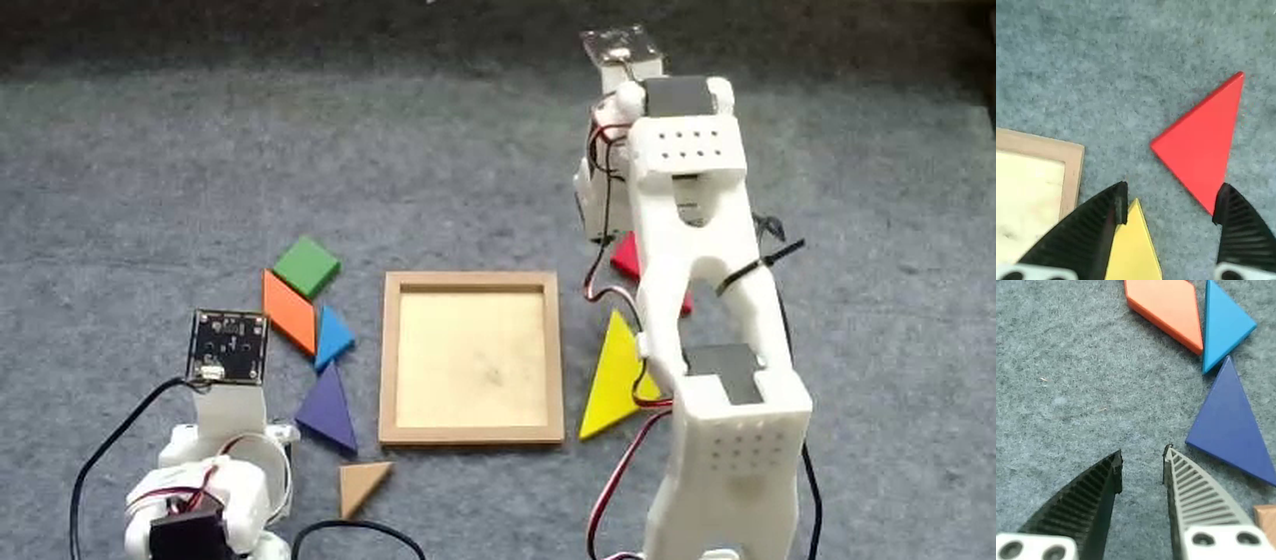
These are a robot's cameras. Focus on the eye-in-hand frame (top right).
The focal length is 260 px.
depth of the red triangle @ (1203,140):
0.159 m.
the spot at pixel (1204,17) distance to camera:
0.145 m.
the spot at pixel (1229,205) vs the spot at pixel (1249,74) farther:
The spot at pixel (1249,74).
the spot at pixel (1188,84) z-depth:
0.156 m.
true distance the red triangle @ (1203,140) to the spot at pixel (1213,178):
0.027 m.
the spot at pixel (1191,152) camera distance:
0.161 m.
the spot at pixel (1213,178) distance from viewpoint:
0.166 m.
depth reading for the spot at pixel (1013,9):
0.149 m.
